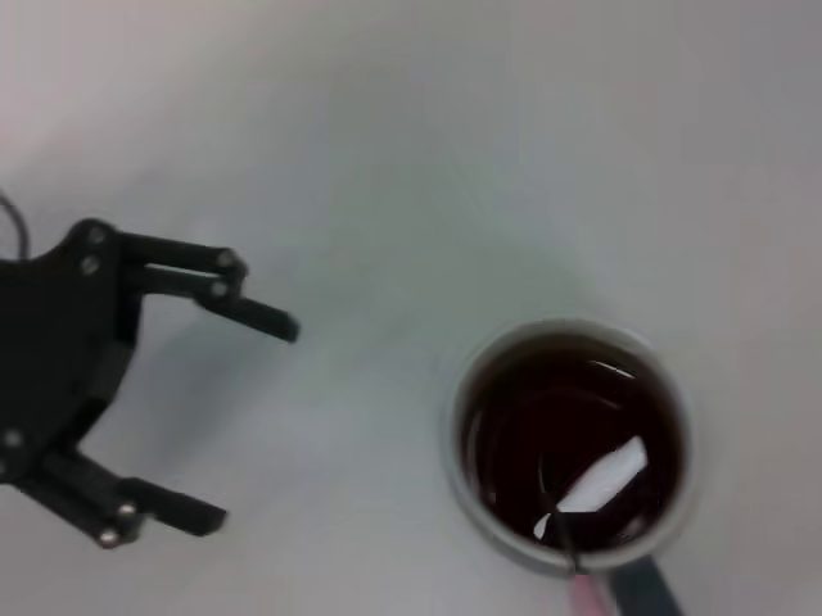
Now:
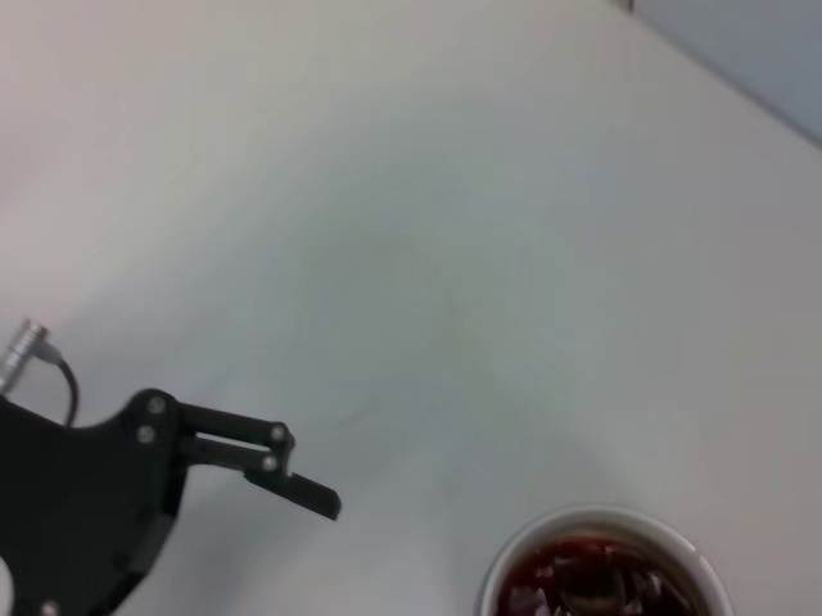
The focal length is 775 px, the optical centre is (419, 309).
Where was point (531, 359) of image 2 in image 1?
[508, 182]
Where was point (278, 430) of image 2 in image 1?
[224, 256]
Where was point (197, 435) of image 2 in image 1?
[145, 265]
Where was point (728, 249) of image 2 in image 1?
[720, 49]
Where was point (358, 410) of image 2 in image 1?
[332, 243]
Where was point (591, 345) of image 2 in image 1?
[571, 163]
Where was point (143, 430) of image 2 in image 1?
[87, 261]
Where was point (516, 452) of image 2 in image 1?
[493, 277]
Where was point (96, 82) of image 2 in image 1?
out of view
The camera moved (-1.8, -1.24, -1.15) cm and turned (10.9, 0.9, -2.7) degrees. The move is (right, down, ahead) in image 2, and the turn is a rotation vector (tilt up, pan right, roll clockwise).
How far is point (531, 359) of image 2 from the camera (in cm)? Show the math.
Match in image 1: (508, 182)
Lens distortion: small
Without the rotation = (508, 182) rotated by (-10.9, -0.9, 2.7) degrees = (497, 335)
Disparity in x = 497 - 531 = -34 px
Pixels from centre = 497 - 419 = 78 px
Depth = (focal length * move right - pixels from centre * move ahead) / disparity = (775 * (-1.8) - 78 * (-1.15)) / (-34) = (-1395 - (-89.7)) / (-34) = -1305.3 / (-34) = 38.4 cm
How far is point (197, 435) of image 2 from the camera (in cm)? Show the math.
Match in image 1: (145, 265)
Lens distortion: small
Without the rotation = (145, 265) rotated by (-10.9, -0.9, 2.7) degrees = (128, 400)
Disparity in x = 128 - 197 = -69 px
Pixels from centre = 128 - 419 = -291 px
Depth = (focal length * move right - pixels from centre * move ahead) / disparity = (775 * (-1.8) - (-291) * (-1.15)) / (-69) = (-1395 - 334.65) / (-69) = -1729.65 / (-69) = 25.1 cm
